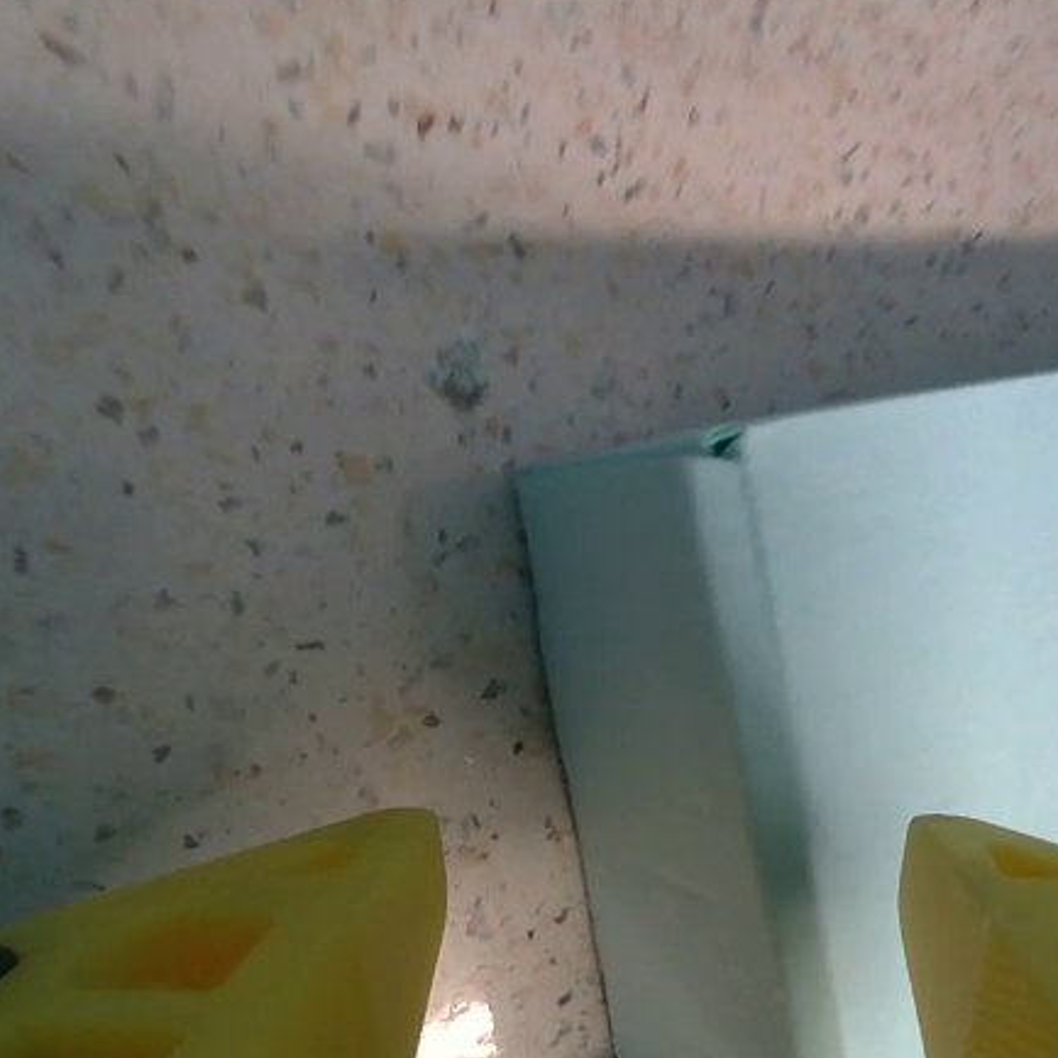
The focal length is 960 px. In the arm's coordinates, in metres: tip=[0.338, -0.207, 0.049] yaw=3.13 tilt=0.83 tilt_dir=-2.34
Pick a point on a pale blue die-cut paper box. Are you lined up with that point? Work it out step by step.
Pale blue die-cut paper box: at (1047, 604)
Going straight down, the gripper lands at: (499, 796)
Gap right in the image ≈ 0.057 m
Gap up in the image ≈ 0.026 m
Image right, in the arm's axes = (cos(yaw), sin(yaw)) = (cos(3.13), sin(3.13)) = (-1.000, 0.012)
Image up, in the arm's axes = (-sin(yaw), cos(yaw)) = (-0.012, -1.000)
Move = gap right · image right + gap up · image up = 0.057 · (-1.000, 0.012) + 0.026 · (-0.012, -1.000) = (-0.057, -0.025) m
Goal = tip + move = (0.338, -0.207) + (-0.057, -0.025) = (0.281, -0.232) m
Length of the move = √((-0.057)² + (-0.025)²) = 0.062 m
Lined up (within 0.02 m)? 0.062 ≥ 0.02, so no
